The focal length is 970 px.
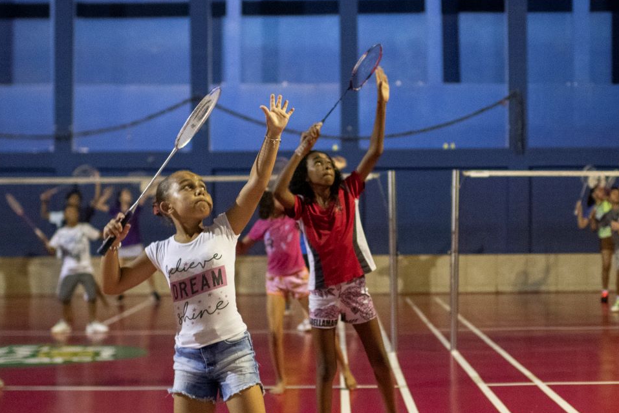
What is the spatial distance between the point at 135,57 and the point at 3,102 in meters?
3.11

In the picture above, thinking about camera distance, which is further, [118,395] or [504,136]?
[504,136]

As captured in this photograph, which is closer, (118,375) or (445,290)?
(118,375)

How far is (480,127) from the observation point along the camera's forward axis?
21318mm

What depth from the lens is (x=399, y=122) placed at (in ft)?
70.7

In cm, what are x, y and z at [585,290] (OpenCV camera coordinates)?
(557, 171, 1919)

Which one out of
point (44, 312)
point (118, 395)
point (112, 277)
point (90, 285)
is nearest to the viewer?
point (112, 277)

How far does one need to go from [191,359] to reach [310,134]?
137cm

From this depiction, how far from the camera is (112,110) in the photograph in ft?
73.6

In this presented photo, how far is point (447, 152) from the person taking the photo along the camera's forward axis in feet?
66.4

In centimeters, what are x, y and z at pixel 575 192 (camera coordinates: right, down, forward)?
(565, -30, 2021)

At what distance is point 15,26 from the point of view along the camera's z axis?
77.8 ft

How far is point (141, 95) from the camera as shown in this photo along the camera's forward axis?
73.5 ft

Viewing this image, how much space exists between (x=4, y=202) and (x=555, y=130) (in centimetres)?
1204

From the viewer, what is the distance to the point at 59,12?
68.9ft

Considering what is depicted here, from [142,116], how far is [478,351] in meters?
13.3

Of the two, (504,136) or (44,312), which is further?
(504,136)

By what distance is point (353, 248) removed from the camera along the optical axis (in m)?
6.18

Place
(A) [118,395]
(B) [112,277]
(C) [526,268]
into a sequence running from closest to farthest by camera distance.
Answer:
(B) [112,277] → (A) [118,395] → (C) [526,268]

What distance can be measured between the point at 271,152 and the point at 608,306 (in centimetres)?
1280

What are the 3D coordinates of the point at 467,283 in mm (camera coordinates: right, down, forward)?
(3211, 1575, 19510)

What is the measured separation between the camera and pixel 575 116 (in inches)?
844

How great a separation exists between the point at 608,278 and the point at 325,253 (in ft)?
38.3
